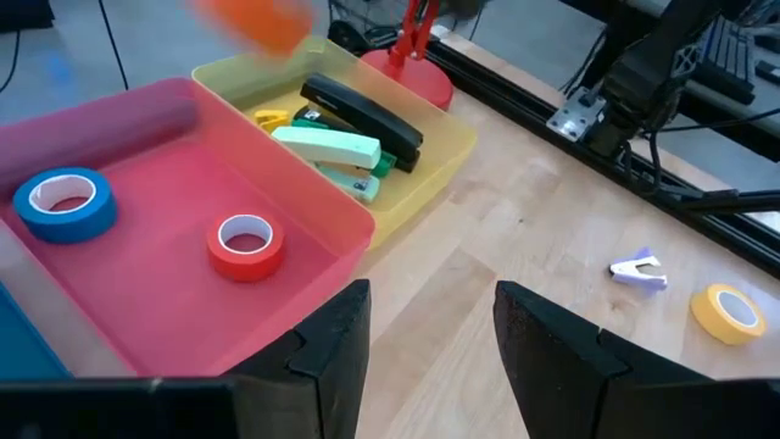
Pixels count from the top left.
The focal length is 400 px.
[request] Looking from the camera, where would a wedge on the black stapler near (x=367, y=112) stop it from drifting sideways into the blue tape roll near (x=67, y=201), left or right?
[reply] left
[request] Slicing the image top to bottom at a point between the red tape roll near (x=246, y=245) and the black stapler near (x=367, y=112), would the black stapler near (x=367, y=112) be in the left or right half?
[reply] right
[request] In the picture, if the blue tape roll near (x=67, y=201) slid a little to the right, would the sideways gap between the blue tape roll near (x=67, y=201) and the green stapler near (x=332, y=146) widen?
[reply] no
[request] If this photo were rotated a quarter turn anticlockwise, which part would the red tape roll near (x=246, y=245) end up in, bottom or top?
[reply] bottom
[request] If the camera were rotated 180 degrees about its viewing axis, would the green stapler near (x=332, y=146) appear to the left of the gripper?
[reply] no
